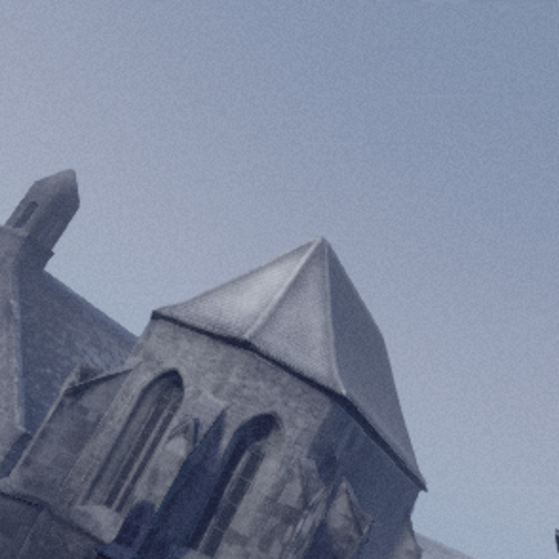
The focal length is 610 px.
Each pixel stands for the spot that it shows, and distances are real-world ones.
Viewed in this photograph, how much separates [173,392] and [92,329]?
48.0ft

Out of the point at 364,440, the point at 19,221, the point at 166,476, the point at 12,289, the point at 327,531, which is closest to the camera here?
the point at 166,476

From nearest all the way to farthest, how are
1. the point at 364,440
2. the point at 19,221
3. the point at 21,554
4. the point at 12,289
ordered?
1. the point at 21,554
2. the point at 364,440
3. the point at 12,289
4. the point at 19,221

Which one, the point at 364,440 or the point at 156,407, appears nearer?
the point at 156,407

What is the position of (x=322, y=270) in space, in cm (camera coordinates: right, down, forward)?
(133, -11, 1793)

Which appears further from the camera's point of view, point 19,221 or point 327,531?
point 19,221

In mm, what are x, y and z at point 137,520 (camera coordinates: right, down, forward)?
(-2829, 4939, 12150)

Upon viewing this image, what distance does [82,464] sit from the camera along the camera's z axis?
47.3 ft

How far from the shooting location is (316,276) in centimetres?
1762

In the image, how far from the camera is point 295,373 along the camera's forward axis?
48.0 feet

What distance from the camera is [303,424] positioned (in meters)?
14.6

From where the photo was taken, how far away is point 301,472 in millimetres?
14004

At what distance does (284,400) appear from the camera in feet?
47.6

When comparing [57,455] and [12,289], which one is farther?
[12,289]

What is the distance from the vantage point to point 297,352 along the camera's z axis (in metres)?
15.3

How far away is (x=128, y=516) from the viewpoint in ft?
40.0

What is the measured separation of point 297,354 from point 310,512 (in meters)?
3.92

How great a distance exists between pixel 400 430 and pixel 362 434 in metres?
5.26

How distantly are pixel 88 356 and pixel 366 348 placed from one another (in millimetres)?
12967

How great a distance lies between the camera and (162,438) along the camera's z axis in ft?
46.7

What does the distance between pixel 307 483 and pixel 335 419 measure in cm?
215

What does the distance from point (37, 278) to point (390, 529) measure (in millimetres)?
17280

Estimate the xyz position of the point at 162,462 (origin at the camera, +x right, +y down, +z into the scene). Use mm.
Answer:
(-2378, 3887, 12563)
